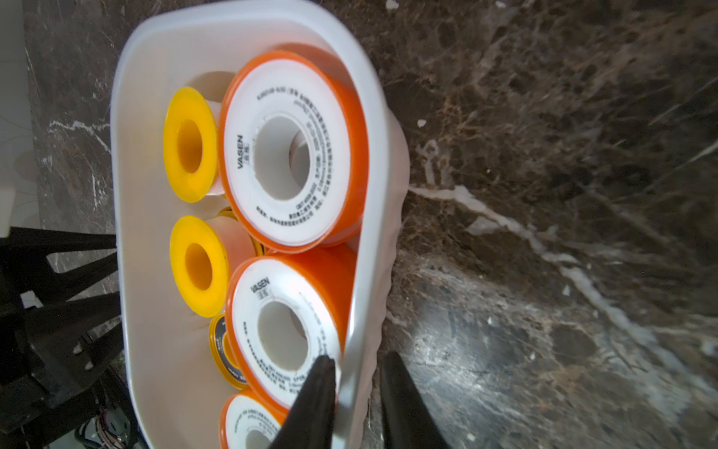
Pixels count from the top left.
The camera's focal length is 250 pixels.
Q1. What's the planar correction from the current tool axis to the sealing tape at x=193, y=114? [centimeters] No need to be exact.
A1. left 9 centimeters, then up 8 centimeters

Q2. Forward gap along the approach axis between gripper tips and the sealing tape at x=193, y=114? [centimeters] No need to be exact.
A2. 8 centimeters

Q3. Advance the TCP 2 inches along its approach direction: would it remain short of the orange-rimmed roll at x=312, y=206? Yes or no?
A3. no

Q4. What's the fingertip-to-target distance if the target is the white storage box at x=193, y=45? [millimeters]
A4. 162 millimeters

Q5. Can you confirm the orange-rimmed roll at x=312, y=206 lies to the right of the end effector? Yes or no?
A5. no

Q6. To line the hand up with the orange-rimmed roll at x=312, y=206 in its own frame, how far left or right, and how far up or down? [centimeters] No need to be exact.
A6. left 2 centimeters, then up 5 centimeters

